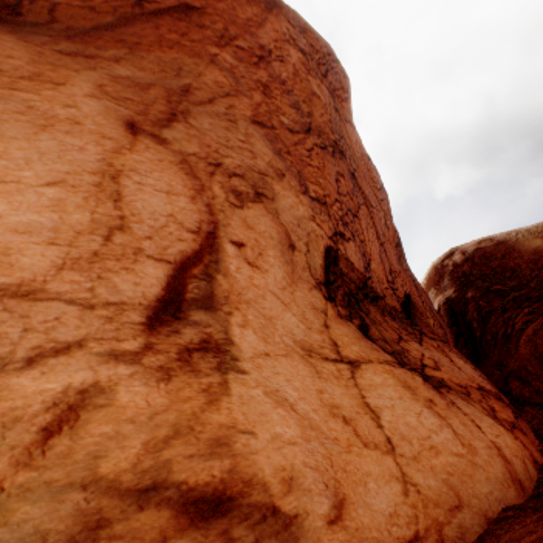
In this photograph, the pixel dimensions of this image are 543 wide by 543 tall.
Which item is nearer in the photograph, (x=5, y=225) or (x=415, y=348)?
(x=5, y=225)

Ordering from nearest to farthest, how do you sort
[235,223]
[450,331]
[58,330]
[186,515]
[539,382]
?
[186,515] → [58,330] → [235,223] → [539,382] → [450,331]

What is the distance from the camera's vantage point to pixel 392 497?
539 centimetres

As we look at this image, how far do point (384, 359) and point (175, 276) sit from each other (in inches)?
133

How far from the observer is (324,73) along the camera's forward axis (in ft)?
47.6

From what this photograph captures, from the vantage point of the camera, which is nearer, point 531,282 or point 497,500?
point 497,500

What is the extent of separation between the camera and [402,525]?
5185 millimetres

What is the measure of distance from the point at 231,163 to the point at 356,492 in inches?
222

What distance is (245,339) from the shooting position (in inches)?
254

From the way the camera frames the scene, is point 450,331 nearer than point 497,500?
No

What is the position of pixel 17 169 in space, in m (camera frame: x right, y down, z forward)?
(-2.90, -1.11, 6.76)

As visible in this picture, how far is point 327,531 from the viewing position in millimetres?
4794

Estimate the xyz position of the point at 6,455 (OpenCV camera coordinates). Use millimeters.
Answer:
(-2316, 1672, 4667)

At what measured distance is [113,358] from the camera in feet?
17.9

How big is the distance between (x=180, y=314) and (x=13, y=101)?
3.79m

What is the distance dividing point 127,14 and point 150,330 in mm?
7138

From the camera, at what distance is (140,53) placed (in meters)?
10.1

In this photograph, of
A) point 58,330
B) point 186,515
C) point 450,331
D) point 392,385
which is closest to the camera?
point 186,515

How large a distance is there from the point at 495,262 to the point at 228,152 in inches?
589

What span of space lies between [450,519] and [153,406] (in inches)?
149

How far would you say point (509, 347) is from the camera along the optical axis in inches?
679

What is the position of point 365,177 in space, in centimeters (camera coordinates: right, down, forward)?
(277, -262, 1453)

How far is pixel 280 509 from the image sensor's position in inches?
189
